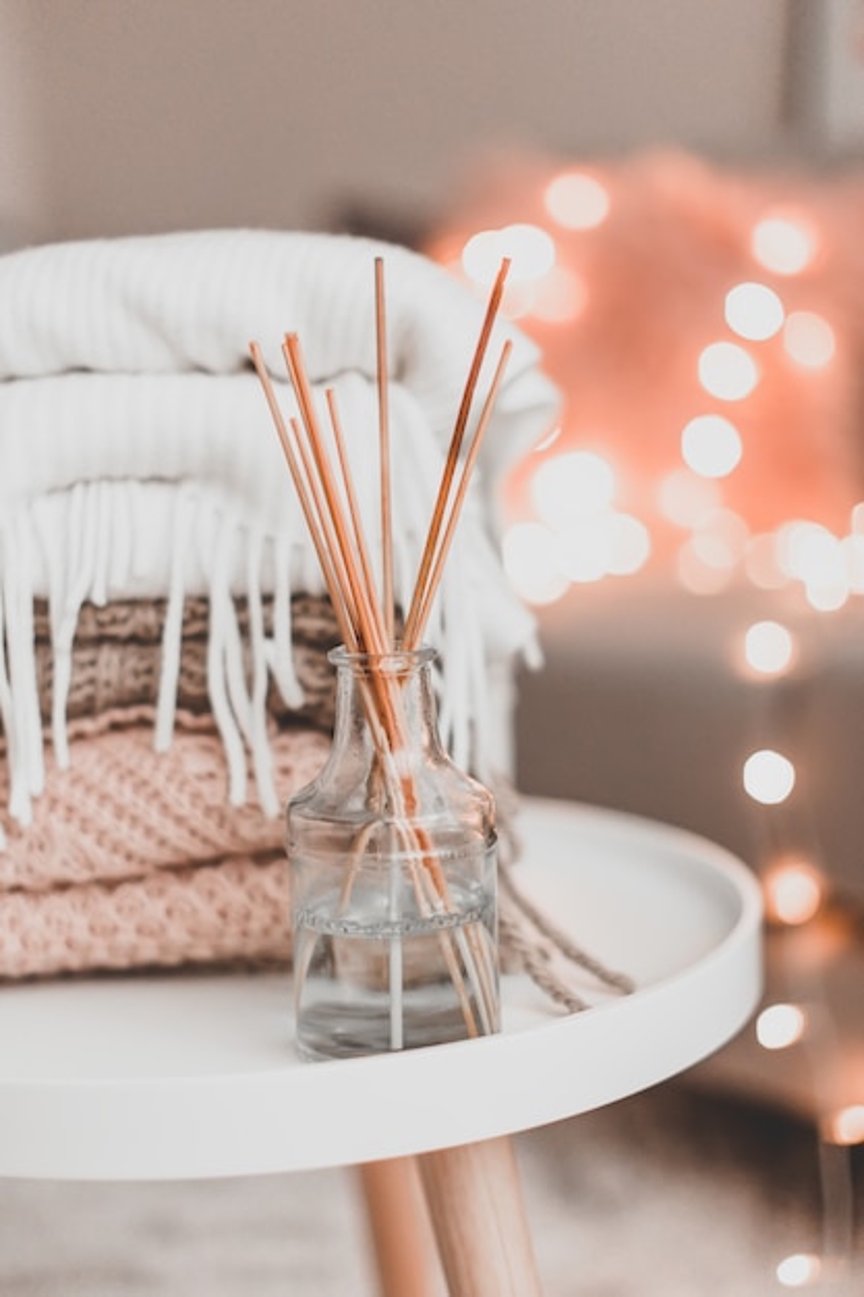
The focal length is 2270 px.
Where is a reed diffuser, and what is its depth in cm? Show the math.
Position in the image: (388, 761)
Endpoints: (376, 264), (394, 1047)
Apparent size = √((394 − 376)² + (1047 − 264)²) = 783 px
Real size ≈ 26.0 cm
Distance from the camera = focal length × real size / apparent size = 2270 × 26.0 / 783 = 75.4 cm
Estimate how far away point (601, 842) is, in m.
1.03
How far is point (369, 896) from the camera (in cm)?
75.1
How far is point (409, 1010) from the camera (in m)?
0.75
